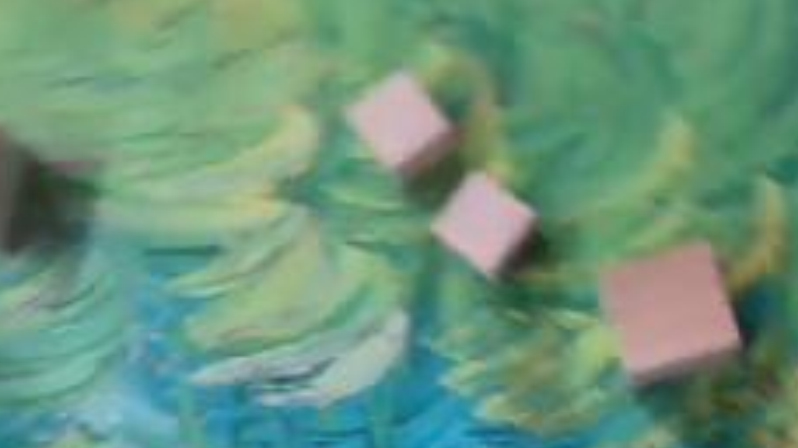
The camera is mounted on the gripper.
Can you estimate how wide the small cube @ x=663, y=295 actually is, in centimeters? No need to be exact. 3 cm
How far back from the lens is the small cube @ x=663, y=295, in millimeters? 404 mm
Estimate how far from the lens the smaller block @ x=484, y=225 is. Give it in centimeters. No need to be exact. 41 cm
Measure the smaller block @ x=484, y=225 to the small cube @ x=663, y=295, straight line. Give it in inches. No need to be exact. 2 in
